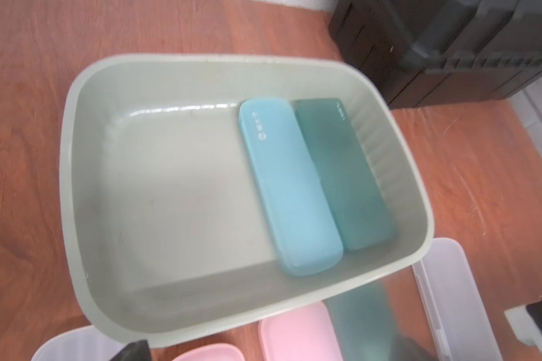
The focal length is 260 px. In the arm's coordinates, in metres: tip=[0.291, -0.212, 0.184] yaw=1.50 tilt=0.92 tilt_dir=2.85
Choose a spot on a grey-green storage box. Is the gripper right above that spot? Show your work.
Grey-green storage box: at (67, 203)
Going straight down, the gripper lands at: (223, 333)
Error right in the image ≈ -0.129 m
Error up in the image ≈ 0.085 m
Image right, in the arm's axes = (cos(yaw), sin(yaw)) = (cos(1.50), sin(1.50)) = (0.071, 0.997)
Image up, in the arm's axes = (-sin(yaw), cos(yaw)) = (-0.997, 0.071)
Move = error right × image right + error up × image up = -0.129 × (0.071, 0.997) + 0.085 × (-0.997, 0.071) = (-0.094, -0.123) m
New position = tip + move = (0.291, -0.212) + (-0.094, -0.123) = (0.197, -0.335) m
Length of the move = √((-0.094)² + (-0.123)²) = 0.155 m
Lined up (within 0.02 m)? 0.155 ≥ 0.02, so no
